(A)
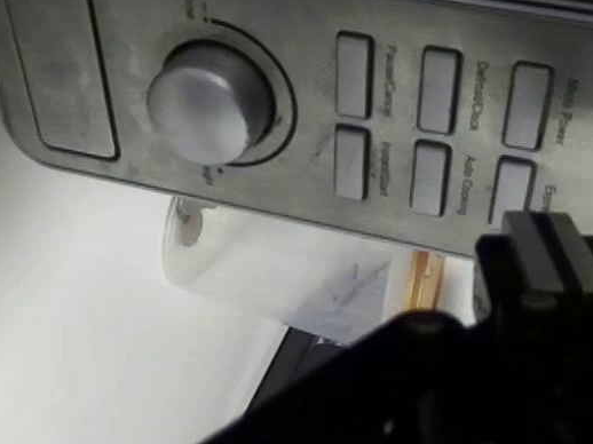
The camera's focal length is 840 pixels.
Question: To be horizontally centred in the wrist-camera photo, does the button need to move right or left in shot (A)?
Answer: left

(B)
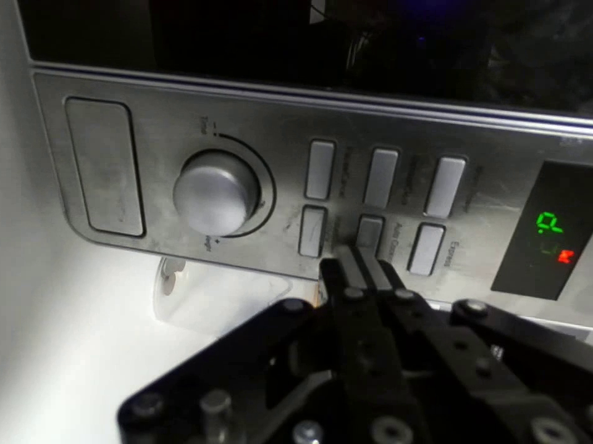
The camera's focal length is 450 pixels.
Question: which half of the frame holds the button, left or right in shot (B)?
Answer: right

